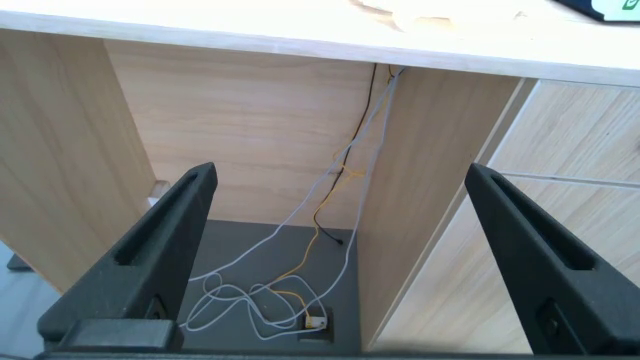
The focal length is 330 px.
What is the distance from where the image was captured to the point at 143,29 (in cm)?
23.1

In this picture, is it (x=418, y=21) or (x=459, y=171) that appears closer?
(x=418, y=21)

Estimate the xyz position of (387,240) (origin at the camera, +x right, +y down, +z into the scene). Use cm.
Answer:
(17.2, 14.1, 85.3)

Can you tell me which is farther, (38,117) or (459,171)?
(38,117)

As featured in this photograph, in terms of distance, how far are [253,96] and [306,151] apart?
24.2 cm

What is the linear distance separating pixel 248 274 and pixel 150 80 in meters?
0.71

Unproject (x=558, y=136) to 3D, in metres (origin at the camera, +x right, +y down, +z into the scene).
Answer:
(0.241, -0.050, 0.336)

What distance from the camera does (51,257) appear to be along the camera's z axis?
29.02 inches

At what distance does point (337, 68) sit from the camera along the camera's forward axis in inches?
34.07

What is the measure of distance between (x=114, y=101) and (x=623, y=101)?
1.05 metres

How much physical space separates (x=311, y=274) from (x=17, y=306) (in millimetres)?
947

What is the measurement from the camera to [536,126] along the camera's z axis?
1.095ft

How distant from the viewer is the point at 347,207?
1.25 meters

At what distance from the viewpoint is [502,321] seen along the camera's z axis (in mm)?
719

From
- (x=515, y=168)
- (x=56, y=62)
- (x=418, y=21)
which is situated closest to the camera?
(x=418, y=21)

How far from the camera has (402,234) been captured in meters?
0.74

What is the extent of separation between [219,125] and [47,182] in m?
0.45

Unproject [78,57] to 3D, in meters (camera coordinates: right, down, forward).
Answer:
(-0.568, -0.301, 0.776)

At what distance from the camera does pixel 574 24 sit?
39.1cm

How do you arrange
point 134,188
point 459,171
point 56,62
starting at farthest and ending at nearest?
point 134,188 > point 56,62 > point 459,171

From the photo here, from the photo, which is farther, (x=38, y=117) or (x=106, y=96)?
(x=106, y=96)

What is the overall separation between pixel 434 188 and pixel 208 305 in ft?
2.96

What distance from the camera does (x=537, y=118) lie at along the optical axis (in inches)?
12.94
